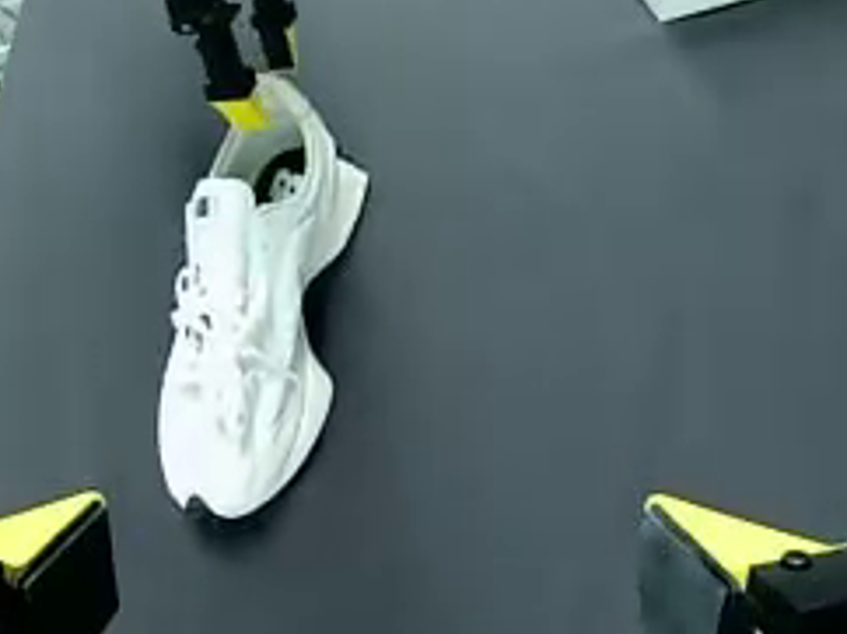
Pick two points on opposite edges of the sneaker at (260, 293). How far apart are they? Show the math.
True size ≈ 28.0 cm
Edge pixels: (224, 517), (294, 88)
Size in the image = sqrt((294 - 224)^2 + (517 - 88)^2) = 435 px
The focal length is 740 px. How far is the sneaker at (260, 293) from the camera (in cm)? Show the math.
Depth = focal length * true size / size in the image = 740 * 28.0 / 435 = 47.6 cm
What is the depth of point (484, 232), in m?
0.52
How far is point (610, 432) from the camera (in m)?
0.43
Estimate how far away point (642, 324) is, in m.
0.46
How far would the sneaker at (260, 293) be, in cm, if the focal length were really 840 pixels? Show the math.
Depth = focal length * true size / size in the image = 840 * 28.0 / 435 = 54.1 cm
